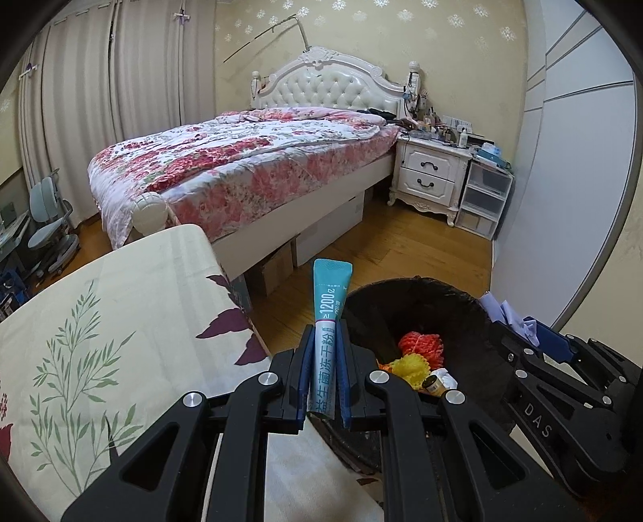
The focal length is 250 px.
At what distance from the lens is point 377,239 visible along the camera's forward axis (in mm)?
1452

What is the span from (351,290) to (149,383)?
1012 mm

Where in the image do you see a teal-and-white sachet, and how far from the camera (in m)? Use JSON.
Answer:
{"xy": [328, 321], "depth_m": 0.123}

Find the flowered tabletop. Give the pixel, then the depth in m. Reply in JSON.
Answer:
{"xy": [121, 321], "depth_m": 0.185}

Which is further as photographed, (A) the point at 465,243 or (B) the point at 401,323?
(A) the point at 465,243

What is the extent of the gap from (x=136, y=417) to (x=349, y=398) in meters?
0.170

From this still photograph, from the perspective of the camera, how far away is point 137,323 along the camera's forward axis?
0.614 feet

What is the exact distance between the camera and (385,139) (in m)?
1.352

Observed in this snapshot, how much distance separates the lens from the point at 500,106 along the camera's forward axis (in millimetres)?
1207

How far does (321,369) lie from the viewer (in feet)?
0.345

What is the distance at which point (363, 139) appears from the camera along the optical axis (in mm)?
1154

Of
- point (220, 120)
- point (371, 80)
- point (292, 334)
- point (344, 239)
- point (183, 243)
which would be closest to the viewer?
point (183, 243)

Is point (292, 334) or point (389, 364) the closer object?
point (389, 364)

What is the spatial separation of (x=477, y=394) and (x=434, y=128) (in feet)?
6.170

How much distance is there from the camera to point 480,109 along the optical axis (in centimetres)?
132.7

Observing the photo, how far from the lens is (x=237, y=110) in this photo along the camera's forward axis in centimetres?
256.3

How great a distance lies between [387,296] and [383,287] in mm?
18

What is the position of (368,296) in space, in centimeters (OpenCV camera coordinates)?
(6.3, 3.7, 33.6)

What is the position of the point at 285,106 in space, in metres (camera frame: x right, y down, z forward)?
(-0.396, -1.711, 2.157)
